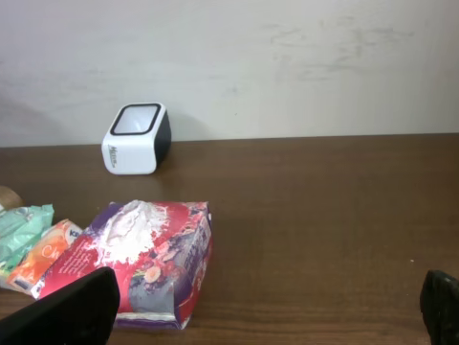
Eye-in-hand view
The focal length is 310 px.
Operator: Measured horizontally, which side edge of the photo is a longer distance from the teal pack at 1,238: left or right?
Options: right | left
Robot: right
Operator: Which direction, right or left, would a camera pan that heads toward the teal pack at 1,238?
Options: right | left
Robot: left
